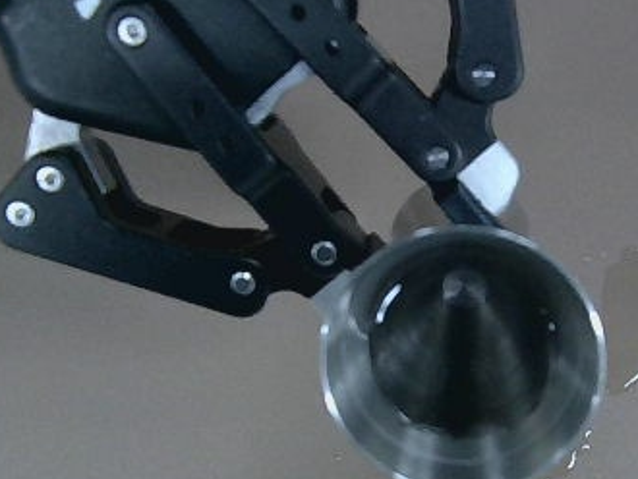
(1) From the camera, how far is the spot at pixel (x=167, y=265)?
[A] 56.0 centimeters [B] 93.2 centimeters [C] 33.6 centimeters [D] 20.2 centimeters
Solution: [D] 20.2 centimeters
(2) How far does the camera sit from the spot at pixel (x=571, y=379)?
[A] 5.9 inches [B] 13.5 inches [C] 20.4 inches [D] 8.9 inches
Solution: [A] 5.9 inches
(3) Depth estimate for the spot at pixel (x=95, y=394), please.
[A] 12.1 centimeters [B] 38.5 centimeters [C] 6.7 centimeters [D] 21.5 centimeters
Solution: [B] 38.5 centimeters
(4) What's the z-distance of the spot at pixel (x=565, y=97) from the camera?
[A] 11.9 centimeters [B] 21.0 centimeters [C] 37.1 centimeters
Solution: [C] 37.1 centimeters
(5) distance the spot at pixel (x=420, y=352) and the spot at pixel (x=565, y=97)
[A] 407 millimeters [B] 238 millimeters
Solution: [B] 238 millimeters
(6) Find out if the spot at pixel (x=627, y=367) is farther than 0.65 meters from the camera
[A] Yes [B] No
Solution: [B] No
